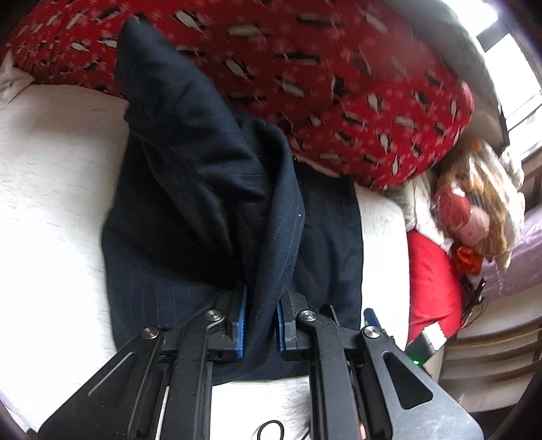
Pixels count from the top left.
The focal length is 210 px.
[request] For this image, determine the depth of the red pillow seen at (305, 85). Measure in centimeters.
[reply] 25.4
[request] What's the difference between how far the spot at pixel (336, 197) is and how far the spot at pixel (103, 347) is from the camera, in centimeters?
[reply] 14.8
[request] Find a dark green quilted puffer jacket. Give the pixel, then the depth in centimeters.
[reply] No dark green quilted puffer jacket in this image
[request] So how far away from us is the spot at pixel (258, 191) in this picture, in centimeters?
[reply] 11.2
